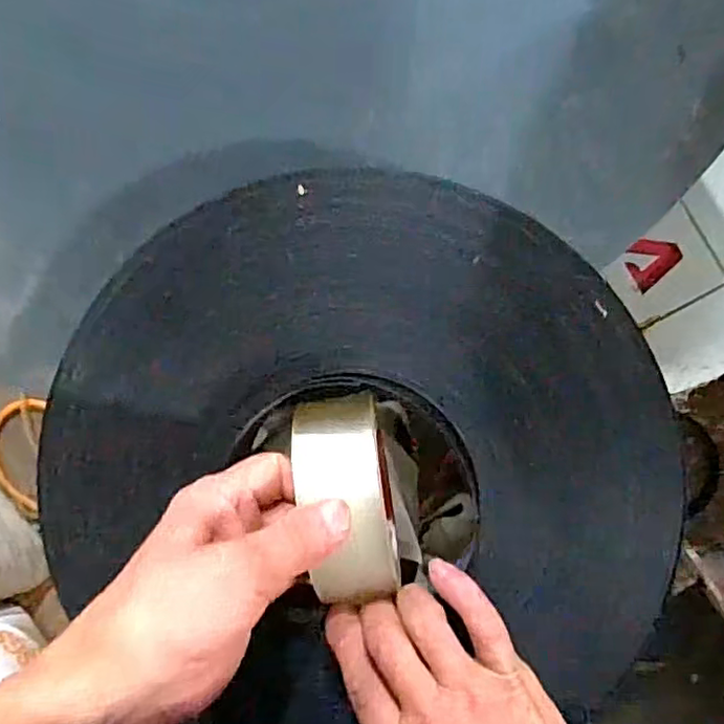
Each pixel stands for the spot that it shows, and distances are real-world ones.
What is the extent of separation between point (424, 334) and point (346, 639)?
0.158 m

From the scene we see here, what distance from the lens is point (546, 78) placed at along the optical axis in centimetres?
35.3

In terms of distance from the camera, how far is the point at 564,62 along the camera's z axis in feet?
1.157

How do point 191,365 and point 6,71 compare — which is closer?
point 191,365

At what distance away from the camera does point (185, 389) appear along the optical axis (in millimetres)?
352

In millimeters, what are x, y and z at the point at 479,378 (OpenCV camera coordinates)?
(61, 10, 329)

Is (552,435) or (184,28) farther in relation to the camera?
(184,28)

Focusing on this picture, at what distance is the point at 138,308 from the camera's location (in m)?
0.362

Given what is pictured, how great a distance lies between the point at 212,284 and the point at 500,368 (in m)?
0.156

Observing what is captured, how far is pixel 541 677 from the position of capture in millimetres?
306

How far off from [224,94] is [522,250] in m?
0.193

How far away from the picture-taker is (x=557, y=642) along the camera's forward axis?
31.0cm

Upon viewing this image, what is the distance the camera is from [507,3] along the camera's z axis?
1.165ft

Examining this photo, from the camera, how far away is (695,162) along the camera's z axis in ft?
1.108

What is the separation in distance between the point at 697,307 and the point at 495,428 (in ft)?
0.580

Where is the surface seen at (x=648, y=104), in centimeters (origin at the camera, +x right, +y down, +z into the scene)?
(15.3, -13.5, 34.5)

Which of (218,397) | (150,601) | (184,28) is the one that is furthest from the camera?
(184,28)

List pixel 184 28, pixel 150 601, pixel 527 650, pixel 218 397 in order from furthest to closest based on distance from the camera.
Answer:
pixel 184 28
pixel 218 397
pixel 527 650
pixel 150 601

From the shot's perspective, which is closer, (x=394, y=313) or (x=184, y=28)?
(x=394, y=313)

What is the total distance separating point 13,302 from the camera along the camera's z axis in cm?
40.7

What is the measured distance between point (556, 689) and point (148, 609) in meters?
0.196

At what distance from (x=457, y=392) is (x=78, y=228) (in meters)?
0.239

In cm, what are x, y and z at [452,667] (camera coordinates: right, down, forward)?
(4.3, 14.3, 29.1)
